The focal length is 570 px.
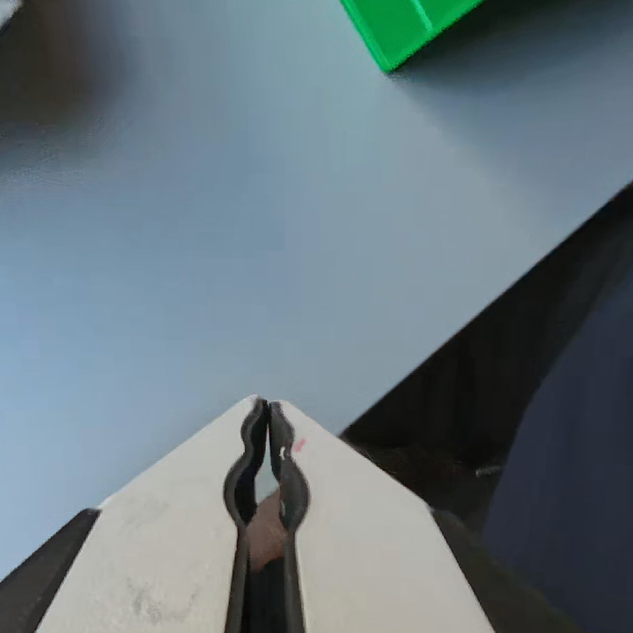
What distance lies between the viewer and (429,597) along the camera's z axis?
74mm

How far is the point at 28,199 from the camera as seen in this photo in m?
0.21

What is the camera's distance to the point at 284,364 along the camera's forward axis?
0.717ft

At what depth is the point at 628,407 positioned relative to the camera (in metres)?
0.22

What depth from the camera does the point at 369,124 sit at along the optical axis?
0.26 m
